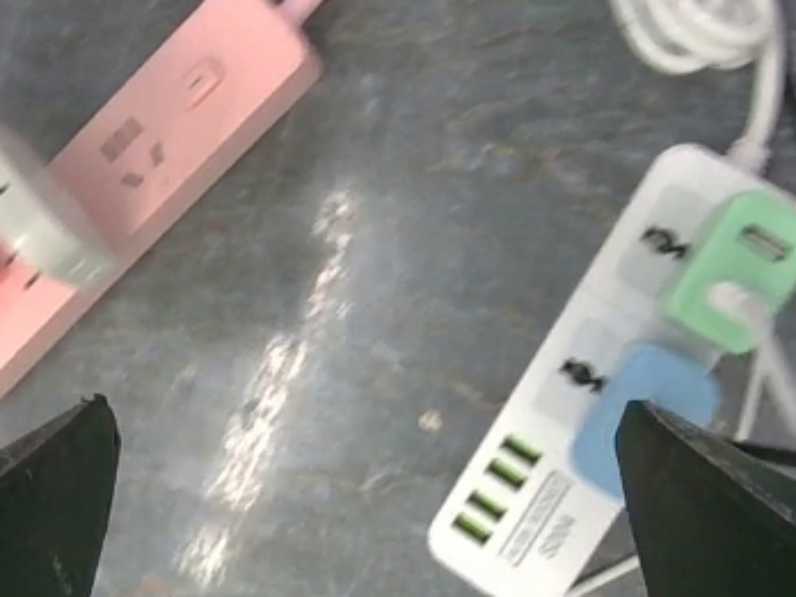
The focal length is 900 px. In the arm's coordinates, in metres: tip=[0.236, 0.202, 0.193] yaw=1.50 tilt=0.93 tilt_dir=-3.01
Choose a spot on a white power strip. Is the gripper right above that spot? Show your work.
White power strip: pixel (522, 520)
Going straight down, the gripper lands at: (499, 380)
Offset right in the picture ≈ 0.011 m
Offset up in the picture ≈ -0.044 m
Picture right, in the arm's axes = (cos(yaw), sin(yaw)) = (cos(1.50), sin(1.50)) = (0.071, 0.997)
Picture up, in the arm's axes = (-sin(yaw), cos(yaw)) = (-0.997, 0.071)
Move = offset right * picture right + offset up * picture up = 0.011 * (0.071, 0.997) + (-0.044) * (-0.997, 0.071) = (0.045, 0.008) m
New position = tip + move = (0.236, 0.202) + (0.045, 0.008) = (0.281, 0.210) m
Distance to move = sqrt(0.045^2 + 0.008^2) = 0.046 m
Lined up (within 0.02 m)? 0.046 >= 0.02, so no
